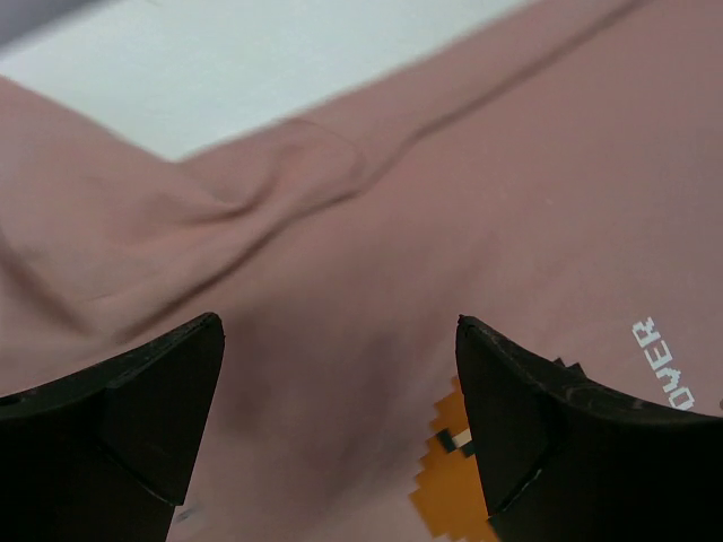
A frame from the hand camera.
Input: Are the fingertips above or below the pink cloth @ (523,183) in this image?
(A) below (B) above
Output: (A) below
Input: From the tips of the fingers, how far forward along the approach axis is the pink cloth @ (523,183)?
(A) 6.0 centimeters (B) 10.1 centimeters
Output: (B) 10.1 centimeters
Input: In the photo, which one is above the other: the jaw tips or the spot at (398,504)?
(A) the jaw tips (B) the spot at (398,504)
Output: (A) the jaw tips
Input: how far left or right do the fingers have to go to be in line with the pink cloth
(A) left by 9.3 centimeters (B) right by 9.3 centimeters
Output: (B) right by 9.3 centimeters
